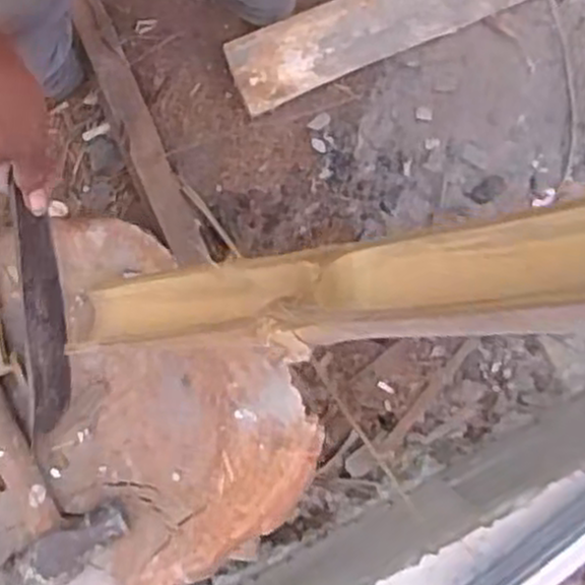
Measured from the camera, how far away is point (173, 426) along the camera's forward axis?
63.2 centimetres

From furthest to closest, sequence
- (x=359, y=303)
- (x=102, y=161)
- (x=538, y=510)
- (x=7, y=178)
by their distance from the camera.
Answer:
(x=102, y=161) → (x=538, y=510) → (x=7, y=178) → (x=359, y=303)

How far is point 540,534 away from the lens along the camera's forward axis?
98.6 cm

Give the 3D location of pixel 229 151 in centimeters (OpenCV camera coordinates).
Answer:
(-9.8, -21.9, 118.5)

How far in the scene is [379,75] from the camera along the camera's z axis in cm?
121.2

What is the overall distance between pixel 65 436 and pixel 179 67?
2.359 ft

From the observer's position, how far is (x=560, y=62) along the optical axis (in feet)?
4.16

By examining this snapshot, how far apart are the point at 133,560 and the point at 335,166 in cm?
73.2

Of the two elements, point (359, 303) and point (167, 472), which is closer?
point (359, 303)

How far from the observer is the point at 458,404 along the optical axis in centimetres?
124.0

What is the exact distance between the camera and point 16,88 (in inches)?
18.44

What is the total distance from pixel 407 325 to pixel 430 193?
955mm

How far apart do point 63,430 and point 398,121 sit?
31.12 inches

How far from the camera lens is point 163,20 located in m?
1.16

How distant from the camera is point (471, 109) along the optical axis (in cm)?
124.0

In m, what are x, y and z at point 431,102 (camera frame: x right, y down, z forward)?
(0.213, -0.301, 1.224)

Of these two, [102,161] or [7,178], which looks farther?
[102,161]

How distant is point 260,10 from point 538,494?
2.418 ft

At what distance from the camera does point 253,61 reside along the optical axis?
1126mm

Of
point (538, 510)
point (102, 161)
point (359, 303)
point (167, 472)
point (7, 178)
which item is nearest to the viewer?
point (359, 303)

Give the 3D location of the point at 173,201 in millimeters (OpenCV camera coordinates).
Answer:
(-178, -135, 1134)

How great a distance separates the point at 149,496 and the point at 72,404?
9.1 centimetres
